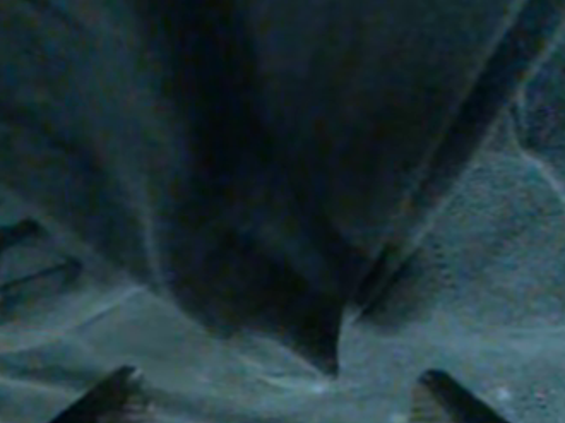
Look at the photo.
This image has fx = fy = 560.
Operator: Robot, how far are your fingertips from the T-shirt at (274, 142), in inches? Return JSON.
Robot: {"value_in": 1.7}
